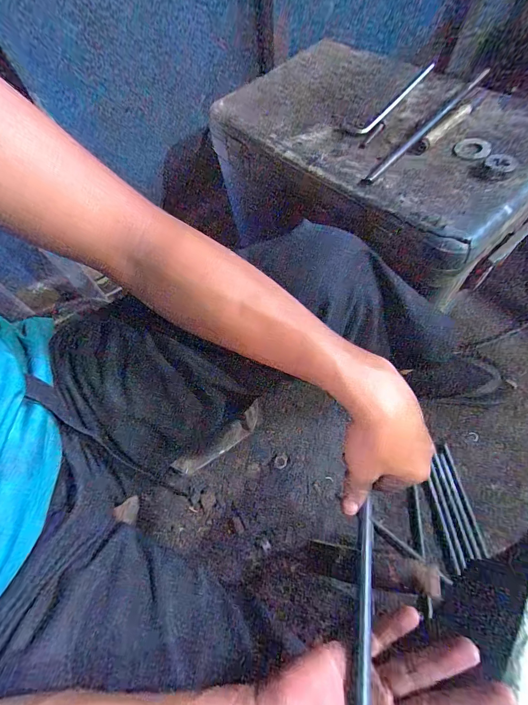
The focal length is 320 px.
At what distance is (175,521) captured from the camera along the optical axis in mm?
588

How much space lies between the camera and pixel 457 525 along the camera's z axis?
54.1 centimetres

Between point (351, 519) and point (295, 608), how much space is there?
16.2cm

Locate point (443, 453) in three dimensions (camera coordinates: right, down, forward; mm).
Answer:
(340, 191, 612)

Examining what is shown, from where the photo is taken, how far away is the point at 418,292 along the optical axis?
0.44m

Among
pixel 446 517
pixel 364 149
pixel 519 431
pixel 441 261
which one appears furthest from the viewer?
pixel 519 431

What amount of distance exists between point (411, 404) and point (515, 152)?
0.39 metres

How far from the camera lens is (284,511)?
23.57 inches

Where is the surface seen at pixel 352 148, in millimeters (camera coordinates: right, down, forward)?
(125, -288, 457)

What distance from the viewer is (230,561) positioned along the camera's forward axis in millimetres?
560

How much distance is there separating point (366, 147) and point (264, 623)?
72.1 centimetres

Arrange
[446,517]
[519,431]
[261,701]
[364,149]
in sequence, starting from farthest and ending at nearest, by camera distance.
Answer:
[519,431] > [446,517] > [364,149] > [261,701]

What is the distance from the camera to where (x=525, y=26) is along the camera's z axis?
0.42m

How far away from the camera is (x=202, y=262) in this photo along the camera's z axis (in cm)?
25.0

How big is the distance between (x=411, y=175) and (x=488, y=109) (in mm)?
157

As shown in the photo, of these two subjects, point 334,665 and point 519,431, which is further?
point 519,431

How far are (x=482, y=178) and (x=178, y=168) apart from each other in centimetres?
48.9

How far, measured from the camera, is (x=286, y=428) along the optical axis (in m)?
0.66

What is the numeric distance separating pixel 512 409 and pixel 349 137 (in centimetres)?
58.3

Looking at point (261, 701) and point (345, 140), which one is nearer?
point (261, 701)

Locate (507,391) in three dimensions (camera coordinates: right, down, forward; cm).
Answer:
(48.1, 7.7, 63.9)

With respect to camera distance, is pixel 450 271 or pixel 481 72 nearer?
pixel 450 271

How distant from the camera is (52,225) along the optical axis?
21.2cm
